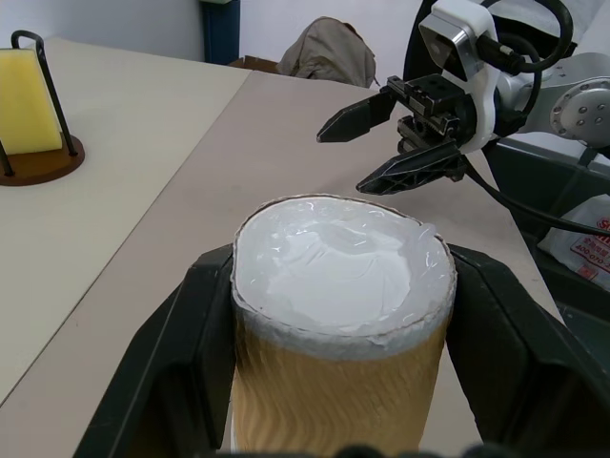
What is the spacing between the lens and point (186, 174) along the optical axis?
40.9cm

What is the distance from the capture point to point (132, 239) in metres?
0.326

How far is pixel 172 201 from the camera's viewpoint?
14.61 inches

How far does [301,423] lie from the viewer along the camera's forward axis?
7.7cm

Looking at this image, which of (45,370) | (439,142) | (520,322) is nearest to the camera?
(520,322)

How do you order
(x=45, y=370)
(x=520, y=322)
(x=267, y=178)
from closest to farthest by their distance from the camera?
1. (x=520, y=322)
2. (x=45, y=370)
3. (x=267, y=178)

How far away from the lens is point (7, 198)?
1.130ft

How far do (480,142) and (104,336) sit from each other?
305mm

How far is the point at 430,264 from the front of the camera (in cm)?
8.4

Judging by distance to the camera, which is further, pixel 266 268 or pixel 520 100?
pixel 520 100

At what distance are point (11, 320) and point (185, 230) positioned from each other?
0.142 meters

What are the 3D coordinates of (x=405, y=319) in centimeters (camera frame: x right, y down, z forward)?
(1.9, 1.7, 7.1)

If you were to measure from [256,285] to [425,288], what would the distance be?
35 mm

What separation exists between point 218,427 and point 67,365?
0.225m

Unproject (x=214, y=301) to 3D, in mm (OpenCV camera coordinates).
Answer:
(-17, 13, 69)

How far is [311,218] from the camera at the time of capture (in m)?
0.099

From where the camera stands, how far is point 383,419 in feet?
0.253

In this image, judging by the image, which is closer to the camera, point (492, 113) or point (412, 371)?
point (412, 371)

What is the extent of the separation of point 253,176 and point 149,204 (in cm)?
11.4

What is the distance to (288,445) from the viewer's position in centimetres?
8.2

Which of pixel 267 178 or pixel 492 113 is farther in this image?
pixel 267 178

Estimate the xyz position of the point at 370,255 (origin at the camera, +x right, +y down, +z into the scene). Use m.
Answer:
(0.015, 0.006, 0.089)
